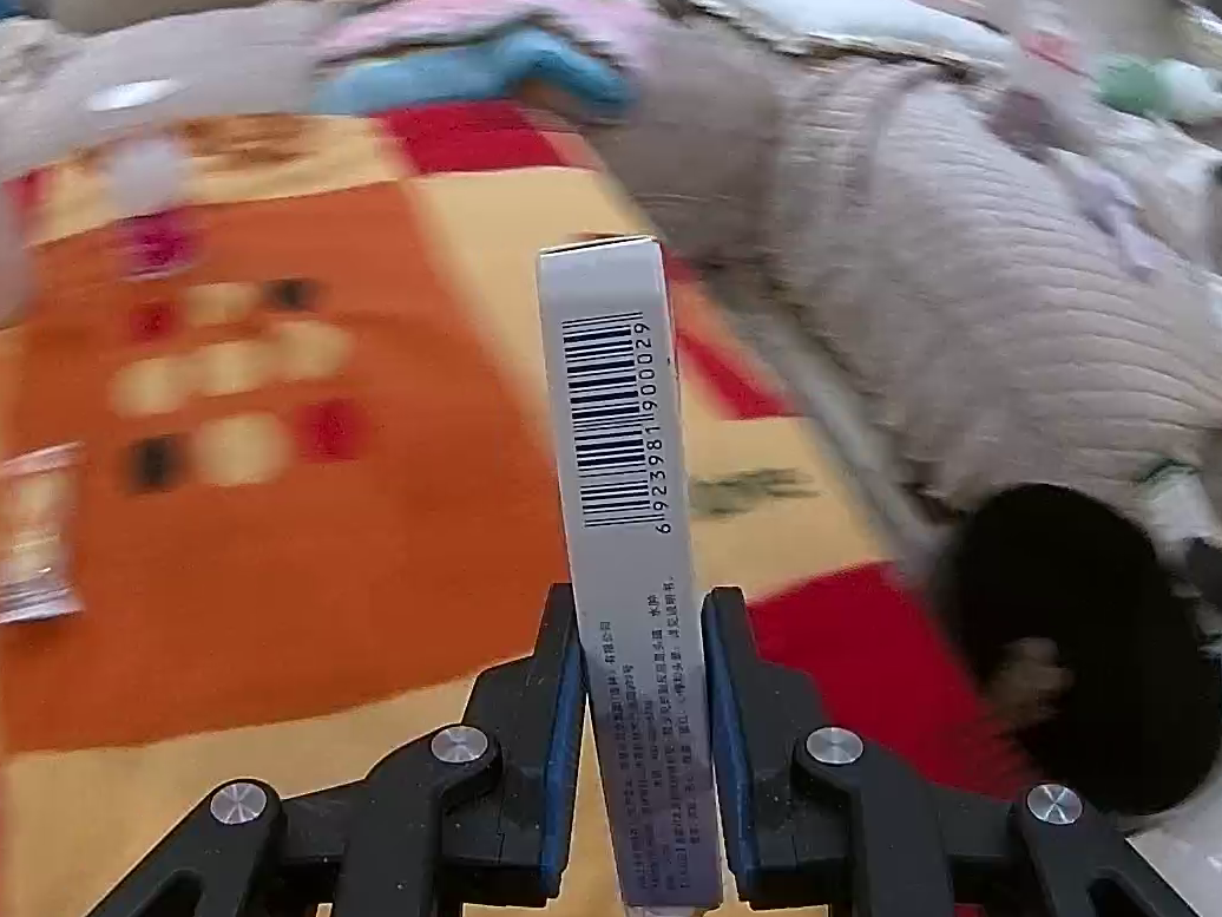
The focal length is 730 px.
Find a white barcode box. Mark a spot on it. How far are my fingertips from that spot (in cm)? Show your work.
Where the fingertips would meet: pixel (639, 626), depth ≈ 13.1 cm
White barcode box: pixel (623, 491), depth ≈ 10.3 cm
Forward = object depth - fingertip depth = 10.3 - 13.1 = -2.8 cm
Right of the fingertips ≈ -0.2 cm
Down from the fingertips ≈ -2.7 cm
Distance = sqrt(forward^2 + right^2 + down^2) = sqrt((-2.8)^2 + (-0.2)^2 + (-2.7)^2) = 3.9 cm
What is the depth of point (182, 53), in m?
0.885
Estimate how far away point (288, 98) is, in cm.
85.4
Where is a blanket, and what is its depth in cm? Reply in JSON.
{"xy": [415, 491], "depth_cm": 27.1}
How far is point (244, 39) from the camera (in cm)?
94.2
